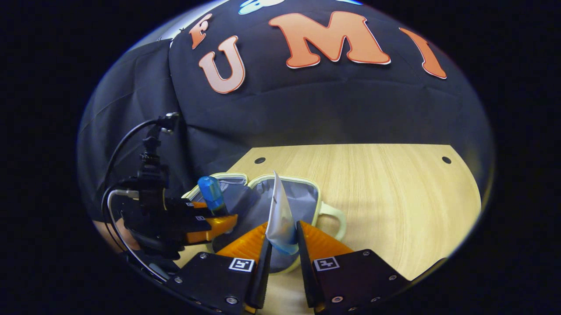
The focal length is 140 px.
Query: camera to the spot at [228, 100] distance pls
I need it in cm. No need to be exact.
Result: 55 centimeters
Query: Judging by depth only, is the spot at [332, 260] nearer to the viewer than the spot at [222, 121]? Write 1 for yes and 0 for no.
Result: 1
Query: Say whether the spot at [283, 172] is located less than 40 centimeters from the camera that shot this. Write 1 for yes and 0 for no.
Result: 0
Query: How far does the spot at [395, 185] lie from the point of view of this shot? I need it in cm. No need to be exact.
Result: 32 centimeters
Query: How far off is the spot at [268, 68] from whoever took this picture? I need it in cm. No need to be exact.
Result: 39 centimeters
